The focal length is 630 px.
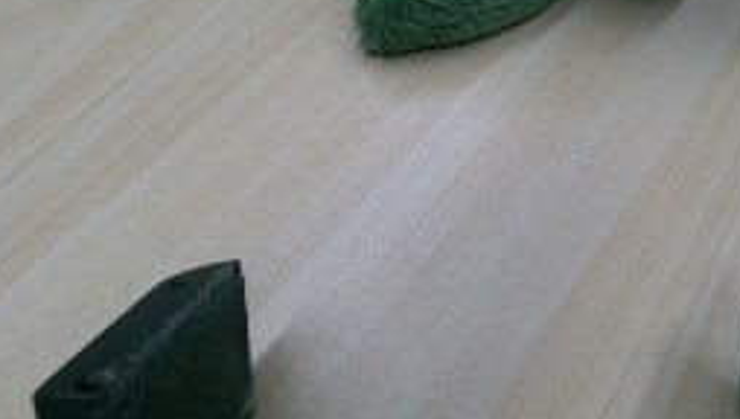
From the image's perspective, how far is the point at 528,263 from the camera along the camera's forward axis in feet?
0.367

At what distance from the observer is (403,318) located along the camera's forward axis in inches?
4.28

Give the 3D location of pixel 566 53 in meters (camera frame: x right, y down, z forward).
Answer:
(0.043, -0.034, 0.138)

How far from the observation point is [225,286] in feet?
0.275

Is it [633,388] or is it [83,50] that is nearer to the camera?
[633,388]

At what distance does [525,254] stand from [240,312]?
0.172 ft

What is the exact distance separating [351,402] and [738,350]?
6.6cm

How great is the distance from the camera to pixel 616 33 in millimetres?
140

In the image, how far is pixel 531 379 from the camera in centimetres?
10.0

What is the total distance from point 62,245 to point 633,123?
11.3 centimetres

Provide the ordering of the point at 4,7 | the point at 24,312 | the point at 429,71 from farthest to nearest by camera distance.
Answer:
the point at 4,7 → the point at 429,71 → the point at 24,312

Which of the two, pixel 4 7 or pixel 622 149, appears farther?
pixel 4 7

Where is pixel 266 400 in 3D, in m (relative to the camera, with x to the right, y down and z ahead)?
(-0.017, 0.031, 0.104)

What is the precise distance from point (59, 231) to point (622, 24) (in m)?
0.125

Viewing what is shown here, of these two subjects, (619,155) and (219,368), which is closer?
(219,368)

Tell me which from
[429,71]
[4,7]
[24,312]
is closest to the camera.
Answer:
[24,312]

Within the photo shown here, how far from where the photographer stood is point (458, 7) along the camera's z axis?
0.135 metres

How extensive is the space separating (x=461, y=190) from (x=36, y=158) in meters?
0.085

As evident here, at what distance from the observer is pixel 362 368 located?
10.5 centimetres

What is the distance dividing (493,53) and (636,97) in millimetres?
32

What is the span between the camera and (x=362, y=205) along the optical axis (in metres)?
0.122

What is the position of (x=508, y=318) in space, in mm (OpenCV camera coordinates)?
(24, 19, 107)

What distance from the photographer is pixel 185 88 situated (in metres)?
0.142
